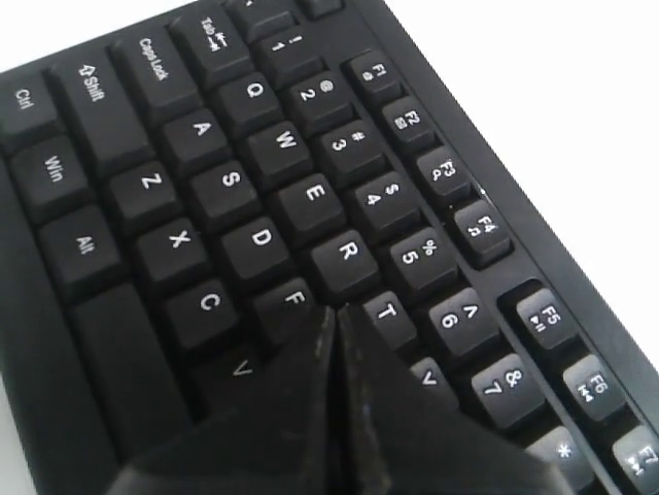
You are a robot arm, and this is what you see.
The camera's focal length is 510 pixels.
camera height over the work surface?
0.148 m.
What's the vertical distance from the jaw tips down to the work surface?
0.025 m.
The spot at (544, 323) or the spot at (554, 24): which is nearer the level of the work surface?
The spot at (554, 24).
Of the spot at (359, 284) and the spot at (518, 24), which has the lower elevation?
The spot at (518, 24).
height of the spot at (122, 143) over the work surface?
0.019 m.
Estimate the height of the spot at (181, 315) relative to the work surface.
0.019 m.
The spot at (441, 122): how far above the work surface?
0.021 m.
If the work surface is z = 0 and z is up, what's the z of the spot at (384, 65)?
0.022 m.
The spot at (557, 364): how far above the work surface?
0.022 m.
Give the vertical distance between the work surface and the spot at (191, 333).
0.019 m.
